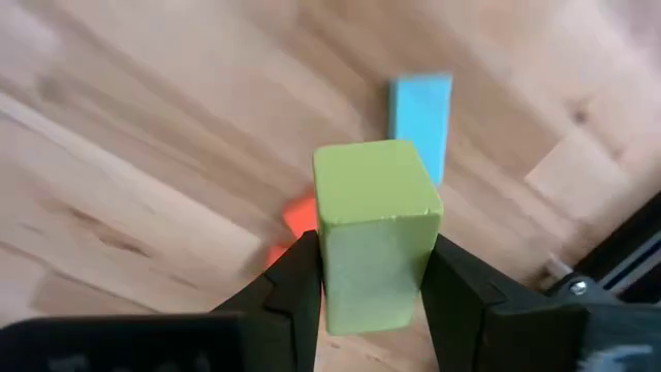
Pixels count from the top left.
1. Does a 6 cm opening suffice to grasp the green block @ [376, 248] across its width? Return a boolean.
true
2. The green block @ [376, 248] — depth in centimetres?
about 8.4 cm
